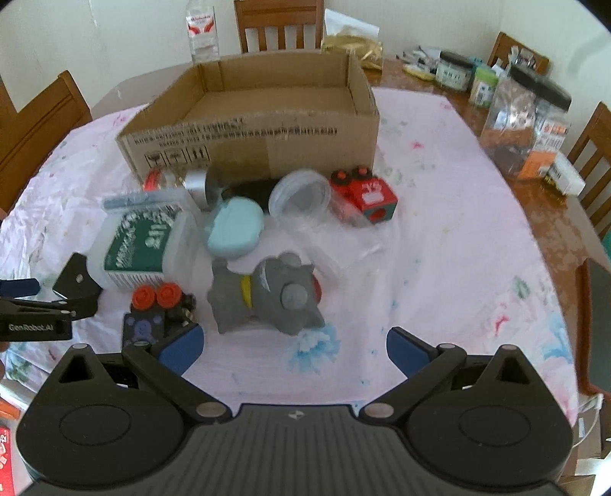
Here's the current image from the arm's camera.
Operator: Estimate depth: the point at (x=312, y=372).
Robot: 17.6 centimeters
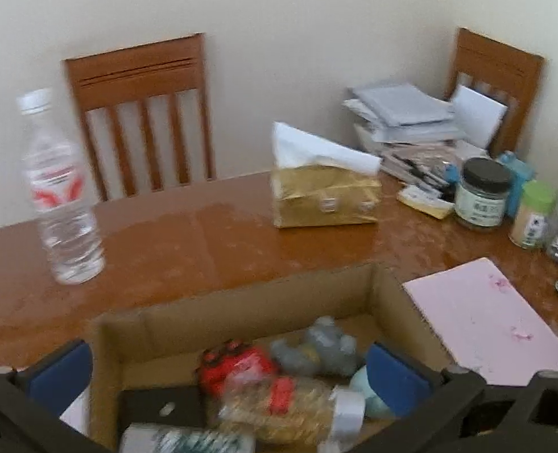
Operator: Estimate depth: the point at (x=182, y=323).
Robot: 33.7 centimeters
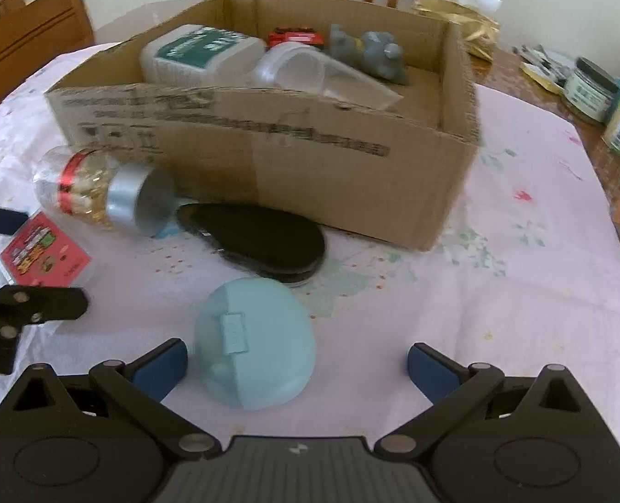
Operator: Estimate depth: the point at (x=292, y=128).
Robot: 13.7 centimeters
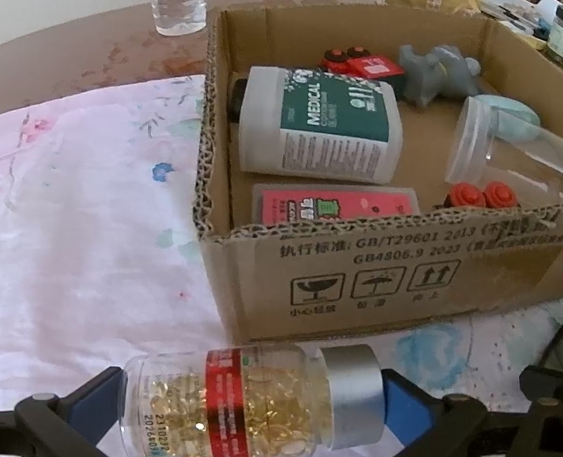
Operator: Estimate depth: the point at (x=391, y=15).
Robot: 30.8 centimeters
